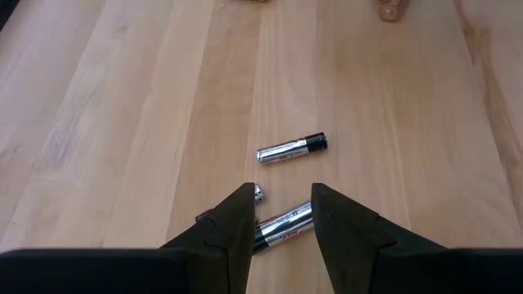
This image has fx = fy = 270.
Q: To get my fingers lined up with the silver Energizer battery near <298, 147>, which way and how far do I move sideways? Give it in millimetres. Count left as positive.
A: -10
Q: Give the along-axis distance from the fingertip plane to the silver Energizer battery near <298, 147>. Give it in millimetres.
A: 53
